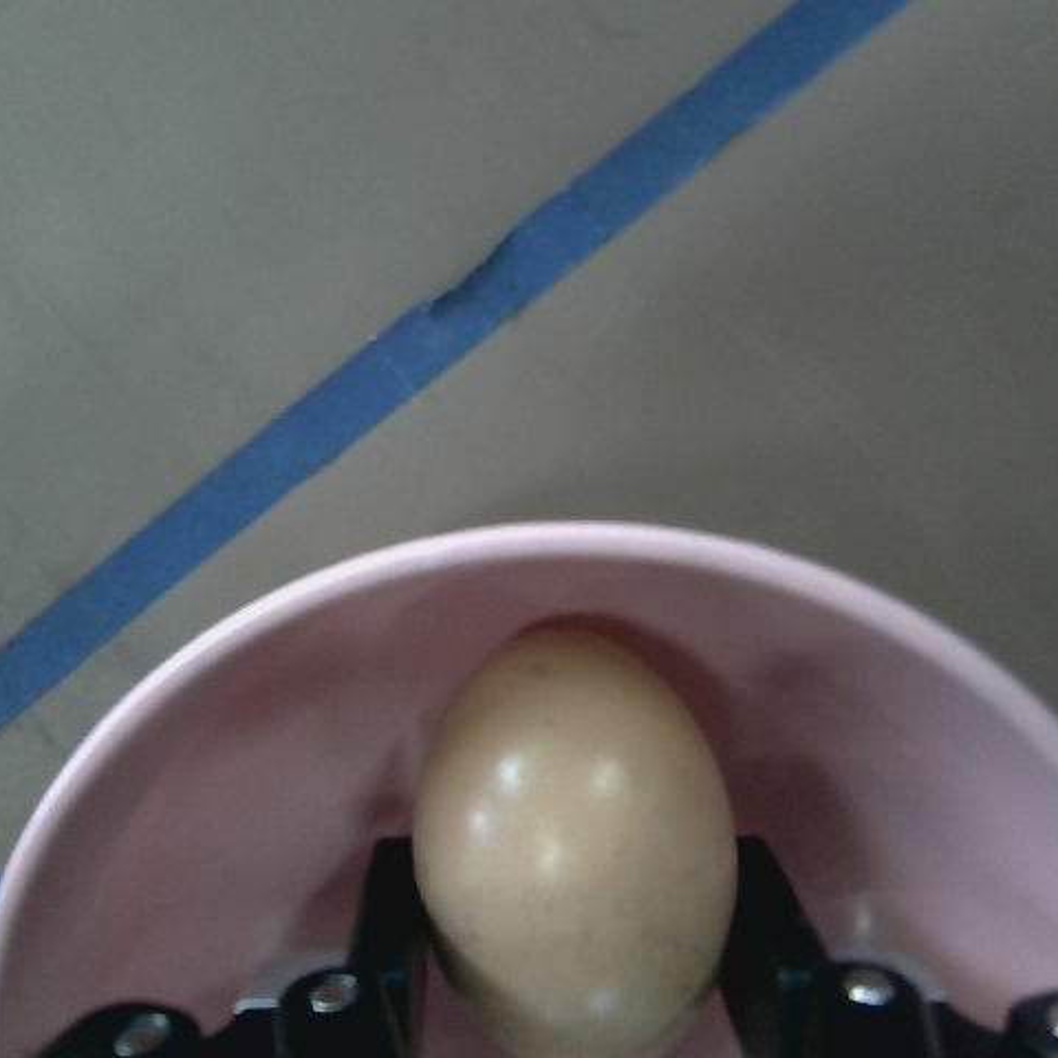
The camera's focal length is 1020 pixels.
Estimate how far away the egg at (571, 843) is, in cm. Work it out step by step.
Actual size ≈ 4.3 cm
Edge pixels: (413, 843), (735, 843)
Size in pixels = 735 - 413 = 322 px
Depth = focal length * actual size / size in pixels = 1020 * 4.3 / 322 = 13.6 cm
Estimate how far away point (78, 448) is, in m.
0.16
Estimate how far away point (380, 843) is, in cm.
15.3
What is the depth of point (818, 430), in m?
0.15
